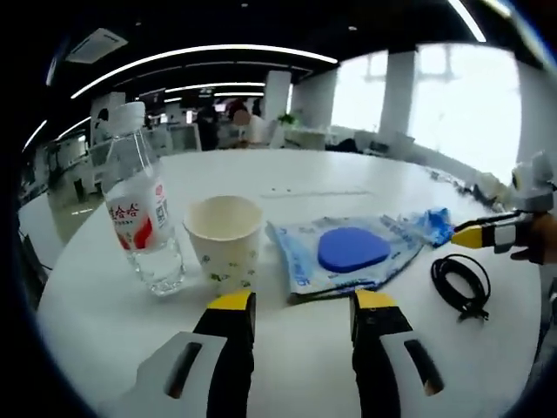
1. Pick the farther one: the spot at x=320, y=105 or the spot at x=444, y=158.
The spot at x=320, y=105.
2. Pick the farther one: the spot at x=435, y=153 or the spot at x=333, y=192.
The spot at x=435, y=153.
3. Pick the farther one: the spot at x=410, y=138 or the spot at x=234, y=131.
The spot at x=234, y=131.
